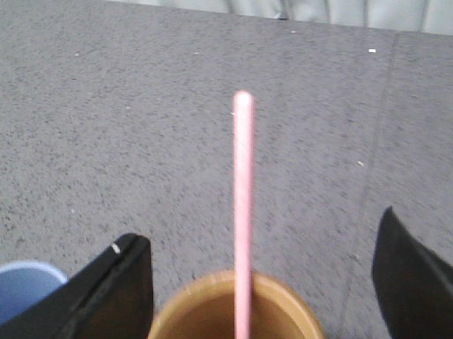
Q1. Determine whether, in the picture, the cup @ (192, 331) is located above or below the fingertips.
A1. Below.

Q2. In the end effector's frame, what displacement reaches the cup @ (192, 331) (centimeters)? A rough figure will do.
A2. 3 centimetres left / 10 centimetres down / 8 centimetres forward.

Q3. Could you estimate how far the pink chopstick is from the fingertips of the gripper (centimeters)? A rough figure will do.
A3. 9 centimetres.

